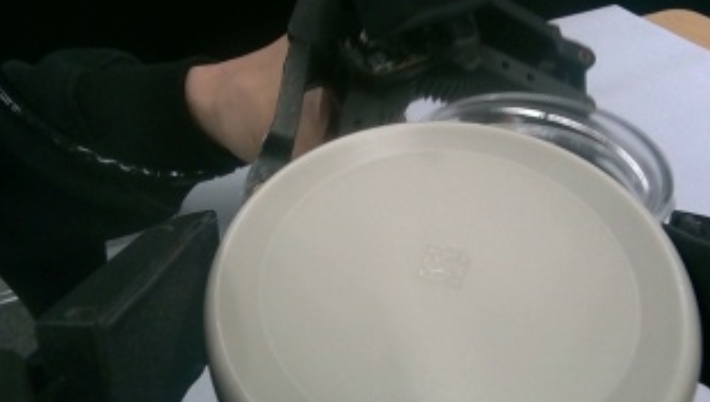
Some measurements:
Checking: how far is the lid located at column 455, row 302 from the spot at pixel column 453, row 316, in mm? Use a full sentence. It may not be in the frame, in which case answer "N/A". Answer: From the lid located at column 455, row 302 to the spot at pixel column 453, row 316 it is 2 mm.
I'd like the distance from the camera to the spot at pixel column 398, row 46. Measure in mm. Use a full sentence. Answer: The distance between the lens and the spot at pixel column 398, row 46 is 162 mm.
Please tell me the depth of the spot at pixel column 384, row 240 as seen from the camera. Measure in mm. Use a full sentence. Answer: The depth of the spot at pixel column 384, row 240 is 81 mm.
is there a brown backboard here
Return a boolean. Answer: False
